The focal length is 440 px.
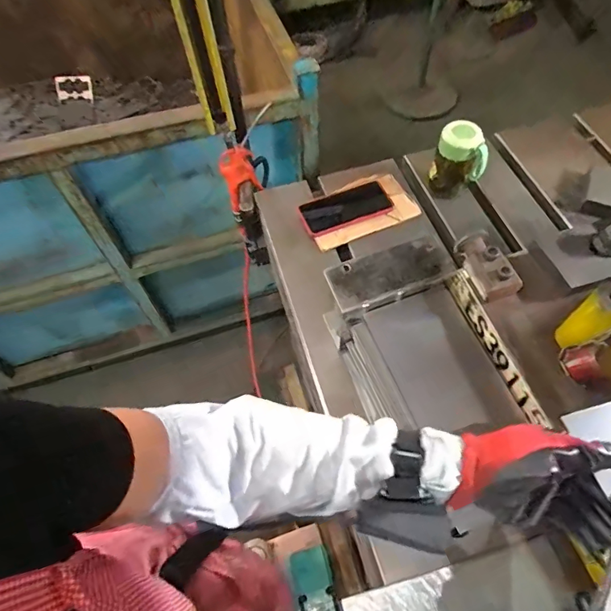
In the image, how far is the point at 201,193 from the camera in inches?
46.80

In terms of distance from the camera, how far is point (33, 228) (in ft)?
3.849

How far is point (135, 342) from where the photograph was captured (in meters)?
1.663

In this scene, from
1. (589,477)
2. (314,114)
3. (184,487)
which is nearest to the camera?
(184,487)

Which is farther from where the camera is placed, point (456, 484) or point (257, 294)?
point (257, 294)

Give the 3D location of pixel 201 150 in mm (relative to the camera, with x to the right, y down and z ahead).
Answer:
(-249, -371, 1053)

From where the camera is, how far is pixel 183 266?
4.511ft

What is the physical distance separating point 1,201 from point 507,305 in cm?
118.0

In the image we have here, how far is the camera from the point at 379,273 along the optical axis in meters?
0.576

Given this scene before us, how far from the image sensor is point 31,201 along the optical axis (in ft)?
3.619

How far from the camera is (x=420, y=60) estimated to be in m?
2.525

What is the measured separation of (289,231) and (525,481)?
0.547 meters

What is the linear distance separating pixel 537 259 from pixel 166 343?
1.386 metres

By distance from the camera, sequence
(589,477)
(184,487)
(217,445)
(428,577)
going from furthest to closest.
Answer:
(428,577)
(589,477)
(217,445)
(184,487)

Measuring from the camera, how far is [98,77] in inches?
69.41

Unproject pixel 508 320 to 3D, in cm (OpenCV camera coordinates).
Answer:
(25.2, 1.8, 54.6)

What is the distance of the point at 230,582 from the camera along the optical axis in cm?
49.8

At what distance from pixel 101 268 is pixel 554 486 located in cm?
123.1

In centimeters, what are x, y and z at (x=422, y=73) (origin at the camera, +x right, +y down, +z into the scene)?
(67.1, -133.0, 252.1)

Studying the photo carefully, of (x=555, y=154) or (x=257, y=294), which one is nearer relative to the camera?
(x=555, y=154)

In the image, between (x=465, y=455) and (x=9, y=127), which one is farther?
(x=9, y=127)

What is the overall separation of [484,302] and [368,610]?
1.275 ft

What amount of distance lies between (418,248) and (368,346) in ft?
0.518
